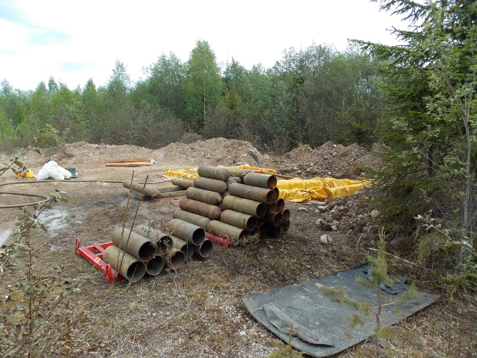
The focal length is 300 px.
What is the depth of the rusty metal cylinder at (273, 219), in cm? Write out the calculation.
Endpoints: (263, 219), (282, 219)
Physical size ≈ 35.6 cm
Size in pixels = 282 - 263 = 19 px
Depth = focal length × physical size / size in pixels = 300 × 35.6 / 19 = 562.1 cm
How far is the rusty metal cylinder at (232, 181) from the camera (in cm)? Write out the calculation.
Endpoints: (226, 183), (241, 179)
Physical size ≈ 32.0 cm
Size in pixels = √((241 - 226)² + (183 - 179)²) = 16 px
Depth = focal length × physical size / size in pixels = 300 × 32.0 / 16 = 600.0 cm
